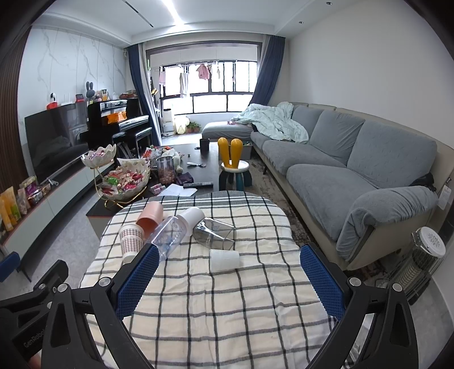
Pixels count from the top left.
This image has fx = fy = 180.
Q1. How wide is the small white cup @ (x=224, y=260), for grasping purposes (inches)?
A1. 2.6 in

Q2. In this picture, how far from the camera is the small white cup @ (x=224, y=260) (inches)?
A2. 14.0 in

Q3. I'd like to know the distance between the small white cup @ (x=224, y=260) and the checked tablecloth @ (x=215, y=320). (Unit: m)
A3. 0.132 m

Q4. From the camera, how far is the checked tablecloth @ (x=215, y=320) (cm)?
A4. 26.5 cm

